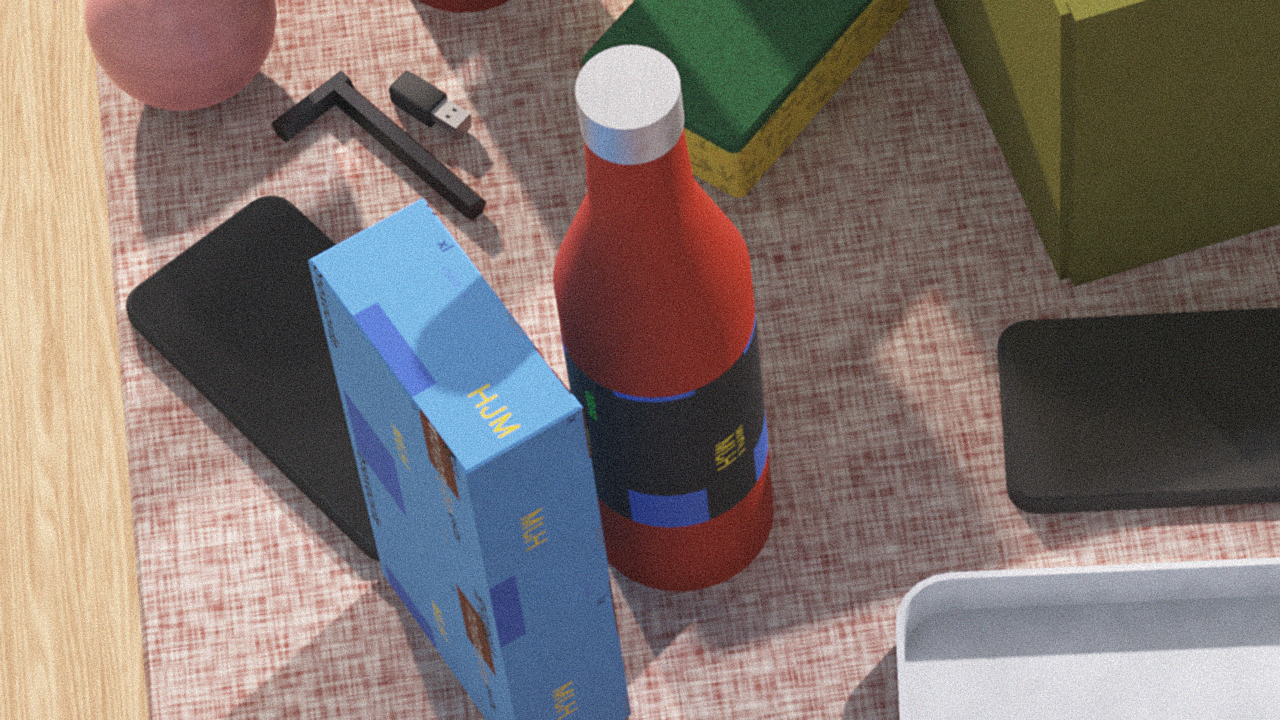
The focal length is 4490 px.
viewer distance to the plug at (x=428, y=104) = 1.56 metres
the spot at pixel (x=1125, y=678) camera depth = 1.42 metres
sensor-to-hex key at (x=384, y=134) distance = 1.56 metres
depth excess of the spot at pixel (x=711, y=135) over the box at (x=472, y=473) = 0.24 metres
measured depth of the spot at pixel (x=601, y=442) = 1.39 metres
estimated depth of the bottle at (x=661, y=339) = 1.34 metres
